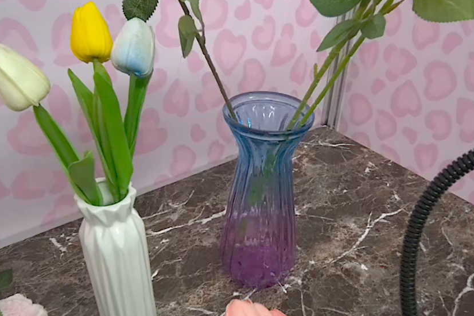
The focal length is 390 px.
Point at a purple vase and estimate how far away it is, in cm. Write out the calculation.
Pixel: (258, 232)
Edges: (263, 287), (268, 91)
Size in the image = √((268 − 263)² + (287 − 91)²) = 196 px
Physical size ≈ 23.4 cm
Distance from the camera = focal length × physical size / size in the image = 390 × 23.4 / 196 = 46.6 cm
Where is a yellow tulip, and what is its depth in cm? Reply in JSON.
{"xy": [90, 41], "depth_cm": 32.0}
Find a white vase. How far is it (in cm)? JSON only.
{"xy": [113, 230], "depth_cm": 35.3}
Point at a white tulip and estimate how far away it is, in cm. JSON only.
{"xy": [21, 84], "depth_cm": 26.9}
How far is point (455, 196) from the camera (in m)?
0.727
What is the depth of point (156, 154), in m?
0.700
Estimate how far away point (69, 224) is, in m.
0.595
